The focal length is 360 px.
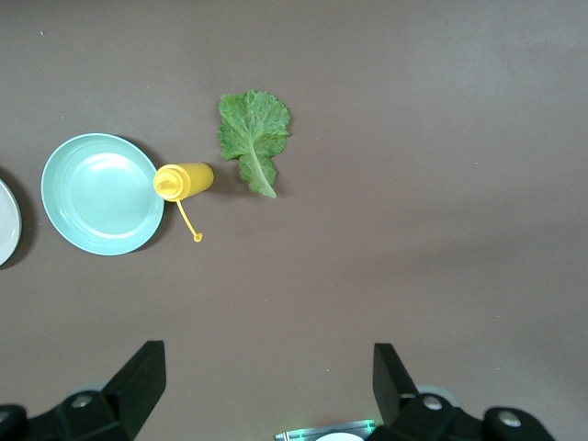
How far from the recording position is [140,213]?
59.1 cm

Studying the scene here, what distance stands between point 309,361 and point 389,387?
57.0 cm

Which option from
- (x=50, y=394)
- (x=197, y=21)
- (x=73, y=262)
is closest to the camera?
(x=197, y=21)

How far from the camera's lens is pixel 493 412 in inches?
3.92

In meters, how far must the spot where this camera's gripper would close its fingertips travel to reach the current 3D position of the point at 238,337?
0.51

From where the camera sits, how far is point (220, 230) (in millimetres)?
606

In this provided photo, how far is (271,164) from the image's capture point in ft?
1.90

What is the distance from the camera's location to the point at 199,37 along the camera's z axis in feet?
1.79

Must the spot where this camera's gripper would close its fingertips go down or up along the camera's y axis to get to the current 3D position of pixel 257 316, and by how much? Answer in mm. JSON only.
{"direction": "down", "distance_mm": 110}

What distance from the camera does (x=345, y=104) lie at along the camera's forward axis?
56.4 centimetres

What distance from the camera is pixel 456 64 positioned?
21.72 inches

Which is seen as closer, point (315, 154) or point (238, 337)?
point (315, 154)

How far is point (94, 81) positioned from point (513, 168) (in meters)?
0.69

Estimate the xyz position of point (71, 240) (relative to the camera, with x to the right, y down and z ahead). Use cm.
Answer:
(-37.3, 3.0, 58.5)

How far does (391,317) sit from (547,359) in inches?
12.04

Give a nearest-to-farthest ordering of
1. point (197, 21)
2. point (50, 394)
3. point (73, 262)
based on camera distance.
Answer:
point (197, 21) < point (73, 262) < point (50, 394)

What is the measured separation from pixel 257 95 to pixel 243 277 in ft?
1.00

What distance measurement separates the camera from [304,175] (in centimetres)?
58.8

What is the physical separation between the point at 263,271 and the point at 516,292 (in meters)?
0.45

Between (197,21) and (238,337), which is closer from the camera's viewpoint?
(197,21)

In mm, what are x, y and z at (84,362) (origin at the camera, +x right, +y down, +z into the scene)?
(-394, 262, 657)

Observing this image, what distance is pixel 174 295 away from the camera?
2.066 ft

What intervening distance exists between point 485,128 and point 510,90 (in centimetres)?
6.7

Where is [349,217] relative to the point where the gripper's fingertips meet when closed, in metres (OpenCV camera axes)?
(0.101, -0.068, 0.437)

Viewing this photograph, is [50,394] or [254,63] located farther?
[50,394]

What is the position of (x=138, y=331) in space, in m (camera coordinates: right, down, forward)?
(-0.288, 0.199, 0.644)

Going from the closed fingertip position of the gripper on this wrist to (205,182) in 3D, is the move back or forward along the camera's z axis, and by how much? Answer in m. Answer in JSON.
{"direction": "forward", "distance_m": 0.371}
